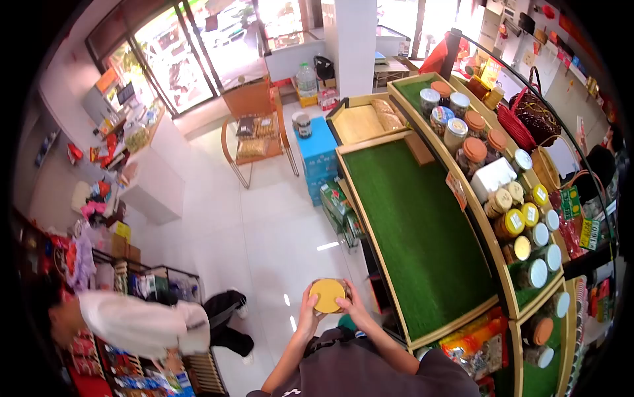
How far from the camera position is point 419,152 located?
1.145m

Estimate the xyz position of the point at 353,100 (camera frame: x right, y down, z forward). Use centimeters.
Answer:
(25.4, -91.2, 154.3)

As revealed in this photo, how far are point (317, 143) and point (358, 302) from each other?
104.9 centimetres

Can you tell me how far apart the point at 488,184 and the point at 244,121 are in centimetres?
178.6

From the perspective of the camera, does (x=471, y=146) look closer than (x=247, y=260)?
Yes

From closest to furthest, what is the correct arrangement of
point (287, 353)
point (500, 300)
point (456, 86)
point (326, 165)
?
point (287, 353) < point (500, 300) < point (456, 86) < point (326, 165)

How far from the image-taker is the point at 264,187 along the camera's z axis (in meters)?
1.977

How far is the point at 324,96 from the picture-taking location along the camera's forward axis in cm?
229.7

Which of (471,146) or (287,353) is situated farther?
(471,146)

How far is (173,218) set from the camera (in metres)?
1.876

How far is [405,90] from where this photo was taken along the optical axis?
0.803 m

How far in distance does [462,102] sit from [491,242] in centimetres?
55.5

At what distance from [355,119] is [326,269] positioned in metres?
1.227

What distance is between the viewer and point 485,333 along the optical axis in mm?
616

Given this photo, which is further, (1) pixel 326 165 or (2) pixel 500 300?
(1) pixel 326 165

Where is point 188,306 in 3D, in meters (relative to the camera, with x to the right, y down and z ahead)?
(-0.608, 0.440, 0.683)

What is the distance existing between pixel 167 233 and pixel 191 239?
1.241 feet

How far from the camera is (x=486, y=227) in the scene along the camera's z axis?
54.3 cm

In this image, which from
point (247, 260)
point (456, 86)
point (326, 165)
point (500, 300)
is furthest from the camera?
point (247, 260)

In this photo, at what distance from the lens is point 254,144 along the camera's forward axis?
1533 mm

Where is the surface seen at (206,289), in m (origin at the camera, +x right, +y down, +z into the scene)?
(-1.066, 0.736, 1.528)

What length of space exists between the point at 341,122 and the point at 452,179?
1.052 metres

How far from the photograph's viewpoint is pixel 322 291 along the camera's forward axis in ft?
1.584
